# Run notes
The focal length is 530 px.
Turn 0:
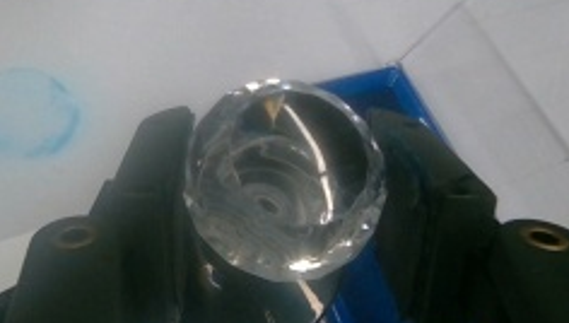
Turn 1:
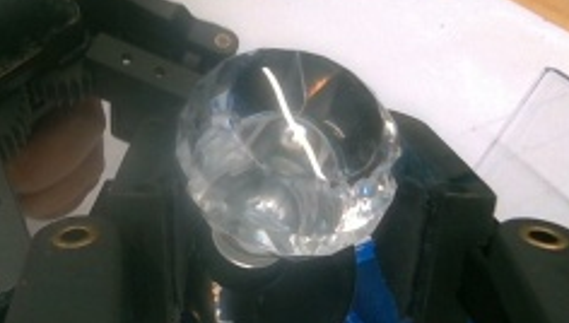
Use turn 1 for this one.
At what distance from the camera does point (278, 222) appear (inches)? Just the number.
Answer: 2.9
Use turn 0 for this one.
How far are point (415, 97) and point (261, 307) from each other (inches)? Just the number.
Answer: 6.4
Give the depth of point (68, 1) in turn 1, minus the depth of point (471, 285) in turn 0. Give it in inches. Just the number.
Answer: 2.2
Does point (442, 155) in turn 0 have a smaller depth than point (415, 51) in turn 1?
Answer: Yes.
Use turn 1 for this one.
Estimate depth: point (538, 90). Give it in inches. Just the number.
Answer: 9.4
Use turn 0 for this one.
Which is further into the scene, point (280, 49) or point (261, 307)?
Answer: point (280, 49)
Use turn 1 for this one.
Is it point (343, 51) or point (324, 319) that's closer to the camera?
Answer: point (324, 319)
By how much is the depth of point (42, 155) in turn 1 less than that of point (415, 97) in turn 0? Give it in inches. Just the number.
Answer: 3.2
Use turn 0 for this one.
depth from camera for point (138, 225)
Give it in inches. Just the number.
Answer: 3.0
